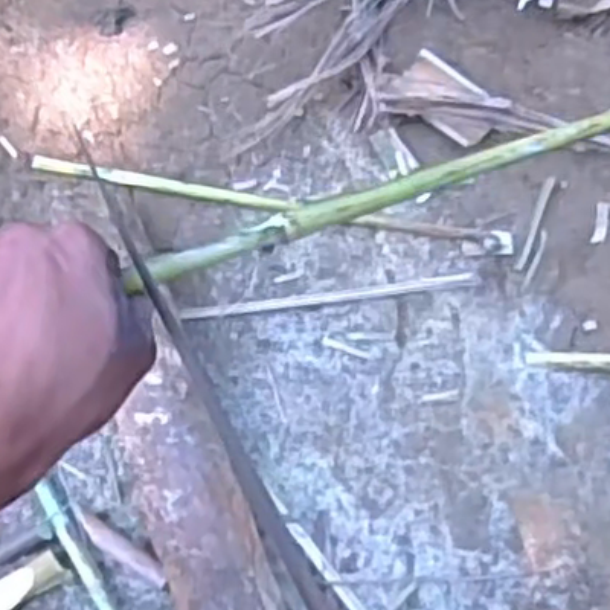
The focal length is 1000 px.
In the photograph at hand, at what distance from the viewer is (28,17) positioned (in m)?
0.823

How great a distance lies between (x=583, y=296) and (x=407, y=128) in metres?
0.187

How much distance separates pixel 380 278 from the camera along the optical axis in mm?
756

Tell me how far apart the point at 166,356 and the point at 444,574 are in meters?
0.236

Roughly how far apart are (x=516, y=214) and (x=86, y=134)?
13.43 inches

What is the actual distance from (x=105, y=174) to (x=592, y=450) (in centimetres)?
41.3

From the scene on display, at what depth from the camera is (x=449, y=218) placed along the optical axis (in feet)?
2.533

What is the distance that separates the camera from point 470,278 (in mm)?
753

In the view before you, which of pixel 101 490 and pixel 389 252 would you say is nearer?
pixel 101 490

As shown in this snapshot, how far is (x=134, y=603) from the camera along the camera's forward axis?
66.9 cm

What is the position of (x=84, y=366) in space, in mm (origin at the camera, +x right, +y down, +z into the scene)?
(-84, 23, 379)

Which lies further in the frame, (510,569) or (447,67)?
(447,67)

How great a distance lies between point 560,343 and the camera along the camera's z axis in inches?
29.13

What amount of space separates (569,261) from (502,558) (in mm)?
227

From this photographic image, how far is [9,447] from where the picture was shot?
34.7 centimetres

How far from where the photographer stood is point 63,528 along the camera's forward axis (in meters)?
0.677

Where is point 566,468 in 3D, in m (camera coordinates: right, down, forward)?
(0.182, 0.114, 0.714)

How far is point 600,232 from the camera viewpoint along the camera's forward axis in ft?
2.528

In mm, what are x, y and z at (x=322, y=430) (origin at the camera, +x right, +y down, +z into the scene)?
(12, 89, 717)

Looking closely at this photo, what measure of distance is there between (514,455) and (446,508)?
0.063 metres
